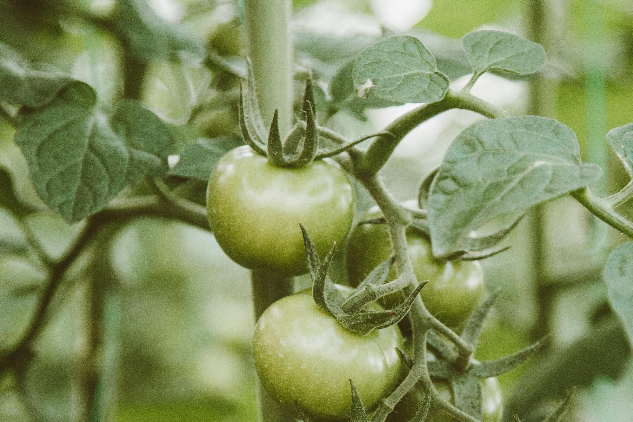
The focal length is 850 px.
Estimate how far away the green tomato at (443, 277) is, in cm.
41.9
